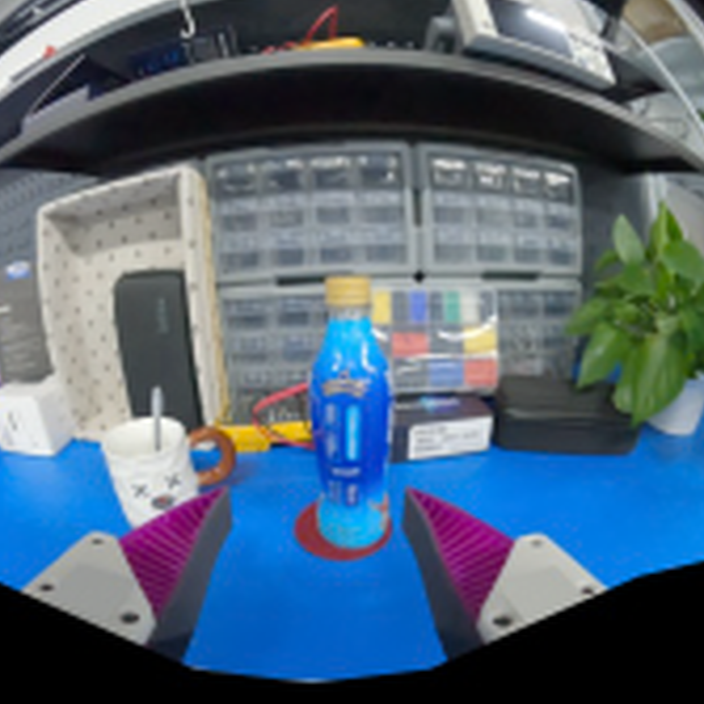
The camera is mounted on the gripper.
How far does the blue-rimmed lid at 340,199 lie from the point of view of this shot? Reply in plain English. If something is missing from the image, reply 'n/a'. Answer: n/a
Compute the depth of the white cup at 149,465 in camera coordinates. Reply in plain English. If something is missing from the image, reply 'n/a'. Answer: Relative to the camera, the white cup at 149,465 sits at a depth of 25.3 cm.
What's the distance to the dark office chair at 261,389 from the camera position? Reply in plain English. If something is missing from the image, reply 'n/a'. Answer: n/a
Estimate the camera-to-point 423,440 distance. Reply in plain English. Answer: In camera coordinates, point 423,440 has a depth of 40.5 cm.
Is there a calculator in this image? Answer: no
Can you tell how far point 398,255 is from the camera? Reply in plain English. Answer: The distance between the lens and point 398,255 is 47.3 cm.
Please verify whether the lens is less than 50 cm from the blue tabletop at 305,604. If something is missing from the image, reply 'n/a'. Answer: yes
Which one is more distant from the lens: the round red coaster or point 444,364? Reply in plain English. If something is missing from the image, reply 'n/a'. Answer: Of the pair the round red coaster and point 444,364, the one farther out is point 444,364.
